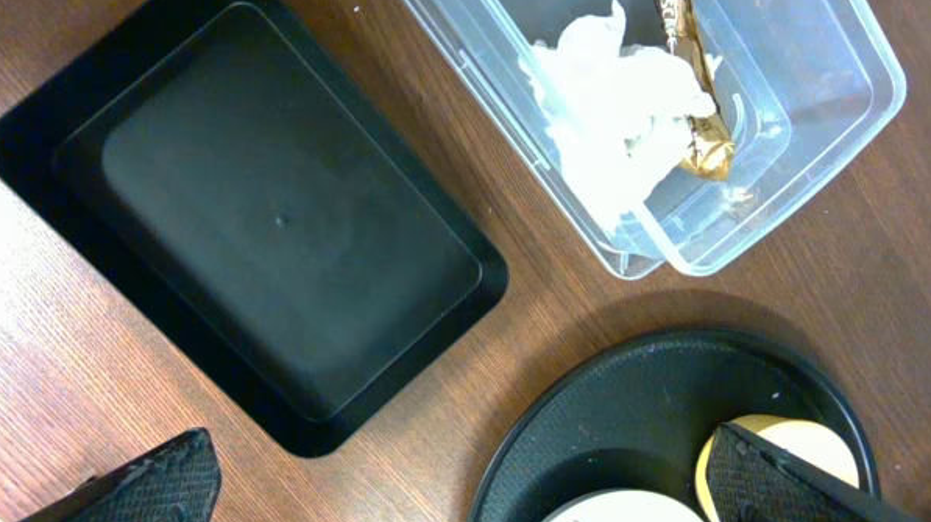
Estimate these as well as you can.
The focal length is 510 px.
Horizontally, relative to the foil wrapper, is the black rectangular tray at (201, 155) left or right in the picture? Left.
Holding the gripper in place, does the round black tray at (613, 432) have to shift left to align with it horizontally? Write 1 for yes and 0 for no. 1
